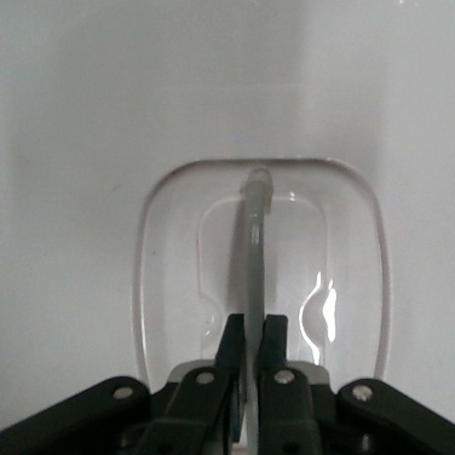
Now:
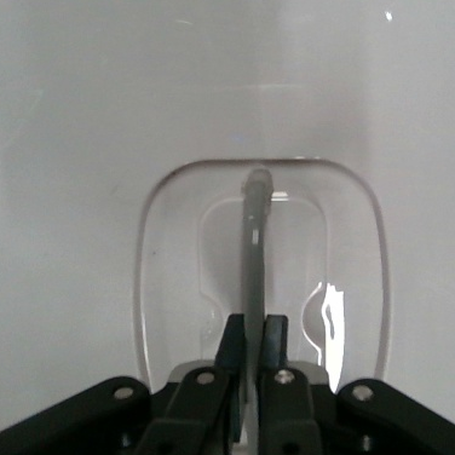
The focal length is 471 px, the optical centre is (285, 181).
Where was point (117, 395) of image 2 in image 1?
on the gripper
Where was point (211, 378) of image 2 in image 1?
on the gripper
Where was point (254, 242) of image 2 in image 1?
moved
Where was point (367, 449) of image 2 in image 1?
on the gripper
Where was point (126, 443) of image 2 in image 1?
on the gripper
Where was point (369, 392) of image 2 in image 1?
on the gripper
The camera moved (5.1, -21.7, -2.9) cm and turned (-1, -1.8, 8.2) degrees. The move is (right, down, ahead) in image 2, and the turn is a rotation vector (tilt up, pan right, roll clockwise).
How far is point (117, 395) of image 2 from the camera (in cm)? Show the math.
Match in image 1: it moves with the camera, so can't triangulate
Depth by eye: about 10.9 cm
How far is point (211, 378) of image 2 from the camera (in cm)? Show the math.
Match in image 1: it moves with the camera, so can't triangulate
Depth by eye: about 11.8 cm
